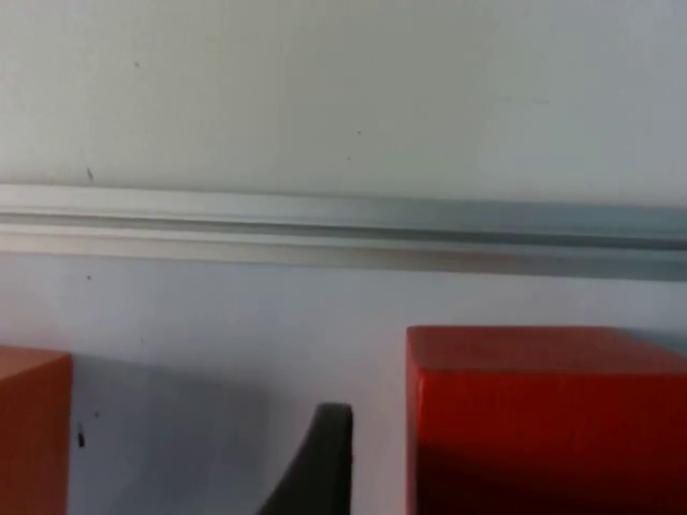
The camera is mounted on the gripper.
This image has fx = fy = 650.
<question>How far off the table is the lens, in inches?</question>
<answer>approx. 5.9 in</answer>
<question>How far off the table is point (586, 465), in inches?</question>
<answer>approx. 1.9 in</answer>
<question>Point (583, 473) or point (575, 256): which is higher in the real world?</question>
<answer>point (583, 473)</answer>
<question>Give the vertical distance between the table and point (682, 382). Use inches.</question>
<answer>approx. 1.9 in</answer>
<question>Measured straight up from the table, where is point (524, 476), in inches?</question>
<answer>approx. 1.9 in</answer>
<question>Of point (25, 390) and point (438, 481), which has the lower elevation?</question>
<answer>point (25, 390)</answer>
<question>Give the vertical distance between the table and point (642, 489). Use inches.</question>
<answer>approx. 1.9 in</answer>
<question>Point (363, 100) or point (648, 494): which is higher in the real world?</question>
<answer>point (648, 494)</answer>
